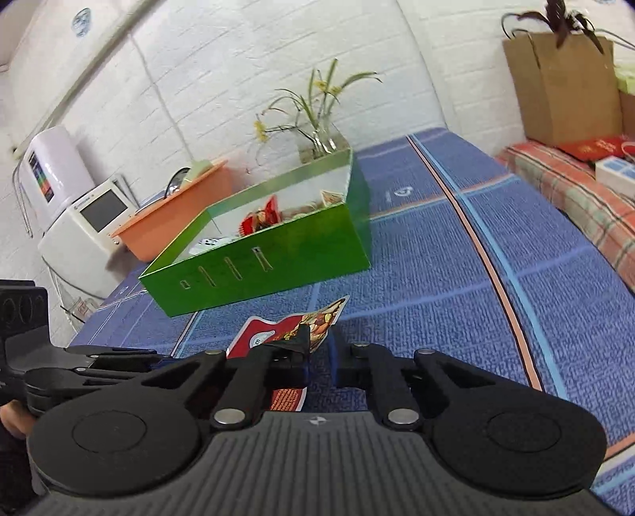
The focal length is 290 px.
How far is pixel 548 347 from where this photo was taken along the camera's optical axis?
12.6 centimetres

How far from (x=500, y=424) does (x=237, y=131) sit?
0.787 m

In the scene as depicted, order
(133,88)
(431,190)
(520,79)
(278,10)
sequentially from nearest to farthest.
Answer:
(431,190), (520,79), (278,10), (133,88)

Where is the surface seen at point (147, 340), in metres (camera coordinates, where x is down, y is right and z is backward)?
(0.109, -0.227, -0.334)

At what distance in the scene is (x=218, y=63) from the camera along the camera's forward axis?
0.599m

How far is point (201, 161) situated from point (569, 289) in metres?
0.667

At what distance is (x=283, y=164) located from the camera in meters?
0.737

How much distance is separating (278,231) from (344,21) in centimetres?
58.0

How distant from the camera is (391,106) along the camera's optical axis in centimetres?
61.5

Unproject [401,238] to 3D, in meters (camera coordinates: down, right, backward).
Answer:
(-0.019, 0.082, -0.286)

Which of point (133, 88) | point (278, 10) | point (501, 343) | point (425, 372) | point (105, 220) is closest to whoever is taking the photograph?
point (425, 372)

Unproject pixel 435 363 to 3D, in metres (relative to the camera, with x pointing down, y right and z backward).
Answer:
(0.030, 0.033, -0.077)

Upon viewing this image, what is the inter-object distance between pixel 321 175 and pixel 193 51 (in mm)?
548

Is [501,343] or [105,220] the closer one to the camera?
[501,343]

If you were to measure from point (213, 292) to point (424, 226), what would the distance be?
0.777 feet

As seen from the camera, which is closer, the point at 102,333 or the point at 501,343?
the point at 501,343

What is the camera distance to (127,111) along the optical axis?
68.5 cm

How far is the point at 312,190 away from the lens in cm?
44.5

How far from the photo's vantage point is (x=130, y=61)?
0.592 metres

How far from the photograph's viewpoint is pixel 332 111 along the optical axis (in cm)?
64.3

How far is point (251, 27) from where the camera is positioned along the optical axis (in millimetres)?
539

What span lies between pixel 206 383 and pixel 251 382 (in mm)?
14

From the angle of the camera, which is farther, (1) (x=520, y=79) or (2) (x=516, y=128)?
(2) (x=516, y=128)
